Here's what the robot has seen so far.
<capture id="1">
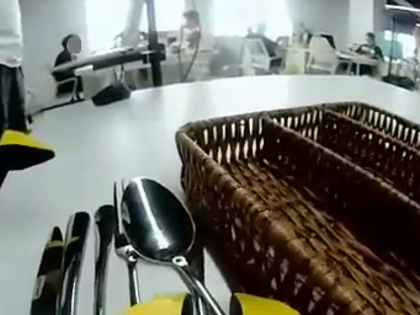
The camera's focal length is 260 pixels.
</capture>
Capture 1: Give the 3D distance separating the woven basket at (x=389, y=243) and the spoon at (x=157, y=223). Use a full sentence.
The woven basket at (x=389, y=243) and the spoon at (x=157, y=223) sit about 15 centimetres from each other.
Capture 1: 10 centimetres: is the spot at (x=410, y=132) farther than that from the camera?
Yes
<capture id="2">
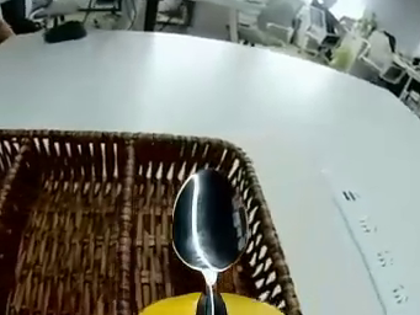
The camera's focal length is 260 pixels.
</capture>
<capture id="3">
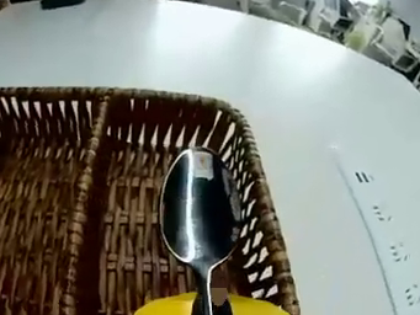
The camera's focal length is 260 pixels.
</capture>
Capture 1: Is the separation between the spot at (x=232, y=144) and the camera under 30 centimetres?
Yes
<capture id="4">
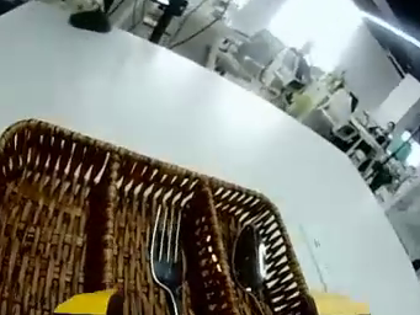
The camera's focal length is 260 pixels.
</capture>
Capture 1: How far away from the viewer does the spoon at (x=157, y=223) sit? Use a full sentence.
Looking through the camera, the spoon at (x=157, y=223) is about 16 centimetres away.
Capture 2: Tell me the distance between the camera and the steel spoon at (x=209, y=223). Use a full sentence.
The camera is separated from the steel spoon at (x=209, y=223) by 13 centimetres.
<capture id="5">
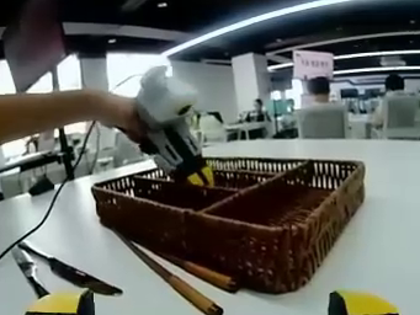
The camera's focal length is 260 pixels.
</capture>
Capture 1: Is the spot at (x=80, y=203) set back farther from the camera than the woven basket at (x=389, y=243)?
Yes
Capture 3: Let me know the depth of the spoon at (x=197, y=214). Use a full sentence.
The z-distance from the camera to the spoon at (x=197, y=214) is 13 centimetres.
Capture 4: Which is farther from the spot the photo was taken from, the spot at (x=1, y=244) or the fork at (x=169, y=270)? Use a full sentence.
Comparing the fork at (x=169, y=270) and the spot at (x=1, y=244), the more distant object is the fork at (x=169, y=270).
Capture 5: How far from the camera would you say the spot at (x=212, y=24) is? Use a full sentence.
The camera sees the spot at (x=212, y=24) at a depth of 449 centimetres.
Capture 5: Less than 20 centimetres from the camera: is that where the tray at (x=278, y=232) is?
Yes
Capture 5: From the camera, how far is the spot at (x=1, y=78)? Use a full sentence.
The camera sees the spot at (x=1, y=78) at a depth of 326 centimetres.
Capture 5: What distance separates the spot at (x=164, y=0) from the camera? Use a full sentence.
The distance from the camera to the spot at (x=164, y=0) is 360 centimetres.
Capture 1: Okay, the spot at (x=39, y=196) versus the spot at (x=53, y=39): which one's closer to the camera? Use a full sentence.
Out of the spot at (x=39, y=196) and the spot at (x=53, y=39), closest to the camera is the spot at (x=39, y=196).
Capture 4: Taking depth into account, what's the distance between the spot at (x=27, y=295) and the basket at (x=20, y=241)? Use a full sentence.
The 3D distance between the spot at (x=27, y=295) and the basket at (x=20, y=241) comes to 4 centimetres.
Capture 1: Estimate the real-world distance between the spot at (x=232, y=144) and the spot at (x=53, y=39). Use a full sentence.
The distance from the spot at (x=232, y=144) to the spot at (x=53, y=39) is 433 centimetres.
